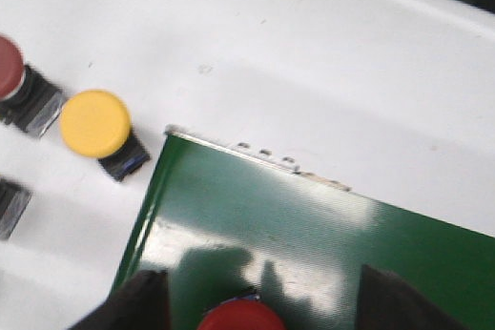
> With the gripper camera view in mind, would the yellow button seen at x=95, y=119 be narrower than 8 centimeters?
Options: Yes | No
Yes
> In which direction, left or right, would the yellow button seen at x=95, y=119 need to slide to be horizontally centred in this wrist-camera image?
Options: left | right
right
